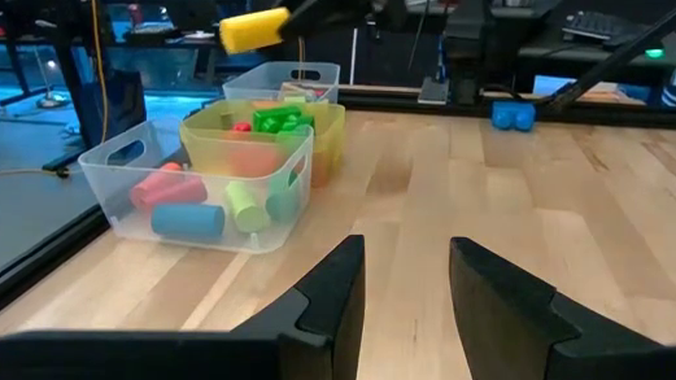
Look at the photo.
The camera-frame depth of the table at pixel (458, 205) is 45.6 cm.
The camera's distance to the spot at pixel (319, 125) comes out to 57.2 cm.
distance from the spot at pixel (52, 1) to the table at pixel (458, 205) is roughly 234.5 cm
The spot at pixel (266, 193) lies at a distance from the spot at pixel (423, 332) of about 17.1 cm.
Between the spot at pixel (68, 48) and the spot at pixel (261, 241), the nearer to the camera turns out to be the spot at pixel (261, 241).
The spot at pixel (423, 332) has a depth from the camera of 30.0 cm.
